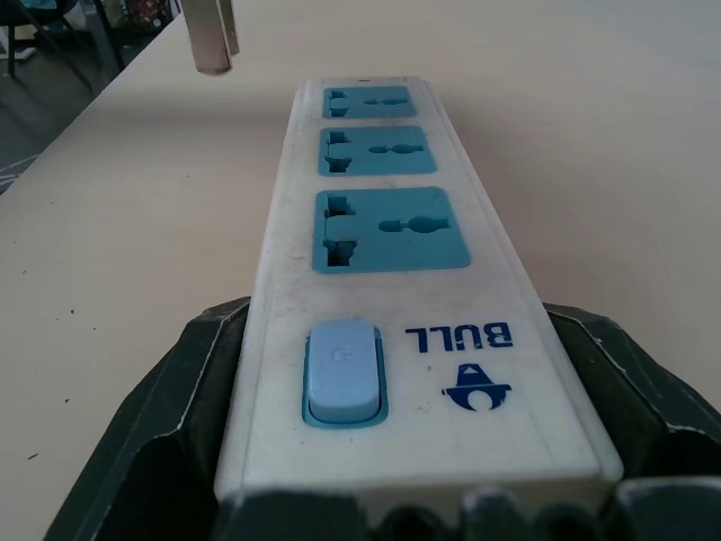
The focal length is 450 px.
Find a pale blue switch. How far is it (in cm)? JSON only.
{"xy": [341, 378], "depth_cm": 6.6}
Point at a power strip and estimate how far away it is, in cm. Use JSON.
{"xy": [397, 307], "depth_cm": 8.0}
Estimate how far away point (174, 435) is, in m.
0.059
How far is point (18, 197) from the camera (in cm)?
20.2
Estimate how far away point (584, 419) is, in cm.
6.4
